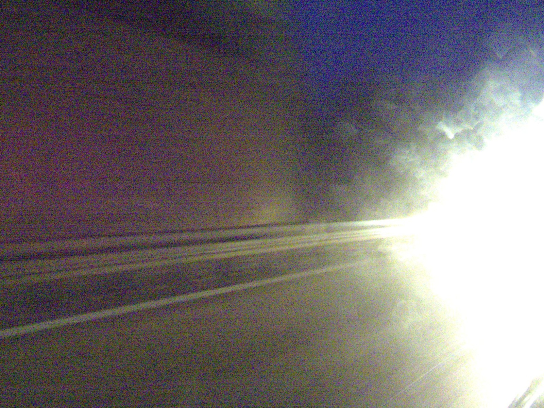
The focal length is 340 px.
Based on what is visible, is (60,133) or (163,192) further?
(163,192)

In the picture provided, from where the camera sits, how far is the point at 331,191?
1491 centimetres

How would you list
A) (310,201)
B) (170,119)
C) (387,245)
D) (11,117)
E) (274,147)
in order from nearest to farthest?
(11,117) → (170,119) → (274,147) → (387,245) → (310,201)

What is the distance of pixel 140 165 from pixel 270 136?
3358mm

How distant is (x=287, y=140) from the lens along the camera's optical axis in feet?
36.4

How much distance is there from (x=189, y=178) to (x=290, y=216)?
4.44 m

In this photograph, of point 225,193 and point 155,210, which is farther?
point 225,193

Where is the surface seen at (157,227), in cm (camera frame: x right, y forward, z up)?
(-211, 628, -43)

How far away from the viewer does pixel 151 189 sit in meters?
6.37

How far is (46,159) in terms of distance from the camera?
17.5ft

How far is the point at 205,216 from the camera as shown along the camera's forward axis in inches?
279

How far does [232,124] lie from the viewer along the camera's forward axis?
7566 millimetres

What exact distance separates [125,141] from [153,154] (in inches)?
20.6

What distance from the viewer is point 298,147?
46.3 feet

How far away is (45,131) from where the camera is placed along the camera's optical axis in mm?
5349

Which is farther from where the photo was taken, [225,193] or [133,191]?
[225,193]

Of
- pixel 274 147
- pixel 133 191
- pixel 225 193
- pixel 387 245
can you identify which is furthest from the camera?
pixel 387 245

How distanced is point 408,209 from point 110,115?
41.1 ft

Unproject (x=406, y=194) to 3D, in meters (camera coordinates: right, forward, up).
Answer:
(7.96, 19.80, 0.53)

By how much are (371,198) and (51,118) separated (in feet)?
45.8

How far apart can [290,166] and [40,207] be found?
753cm

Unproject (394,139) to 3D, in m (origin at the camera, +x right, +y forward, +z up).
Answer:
(7.17, 19.61, 3.65)

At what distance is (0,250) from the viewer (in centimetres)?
469
